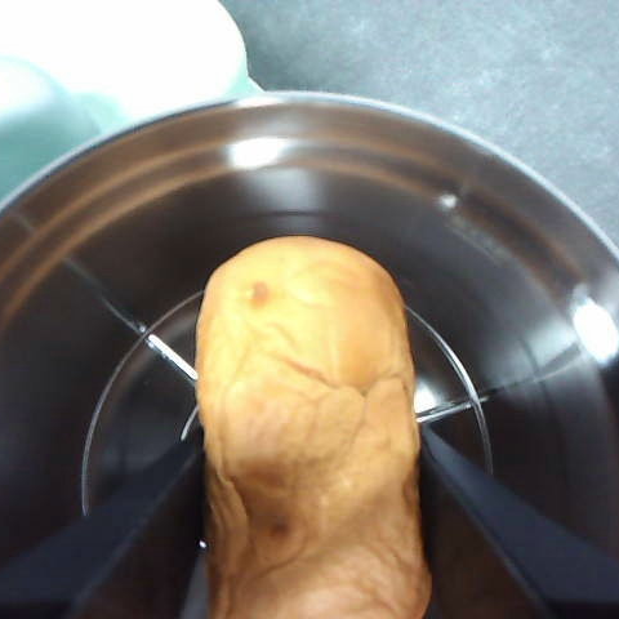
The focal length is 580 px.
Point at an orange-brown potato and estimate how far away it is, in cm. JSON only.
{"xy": [311, 414], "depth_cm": 11.0}
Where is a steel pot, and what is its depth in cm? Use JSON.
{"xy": [557, 387], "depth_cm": 13.0}
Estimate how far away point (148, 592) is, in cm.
8.7
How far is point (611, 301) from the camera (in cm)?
11.4
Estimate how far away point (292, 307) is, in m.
0.116
